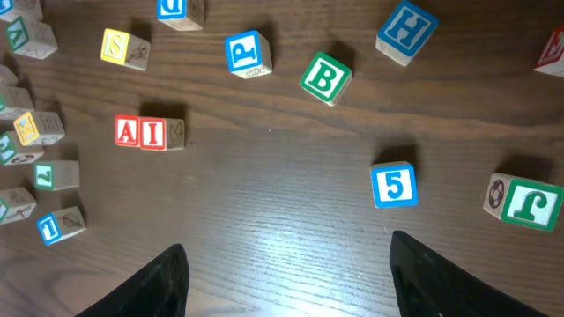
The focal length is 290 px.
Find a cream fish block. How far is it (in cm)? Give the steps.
Pixel: (126, 49)
Edges: (121, 64), (129, 34)
Apparent span = sqrt((129 - 121)^2 + (64 - 34)^2) = 31 px
Physical span: about 2.9 cm
Distance from the camera = focal length * physical span / apparent span = 290 * 2.9 / 31 = 27.1 cm
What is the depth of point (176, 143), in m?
0.278
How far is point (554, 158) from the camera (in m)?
0.206
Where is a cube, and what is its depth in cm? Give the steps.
Pixel: (523, 201)
Edges: (517, 225), (528, 179)
Apparent span = sqrt((528 - 517)^2 + (225 - 179)^2) = 47 px
Physical span: about 3.1 cm
Distance from the camera = focal length * physical span / apparent span = 290 * 3.1 / 47 = 19.1 cm
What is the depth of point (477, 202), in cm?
22.2
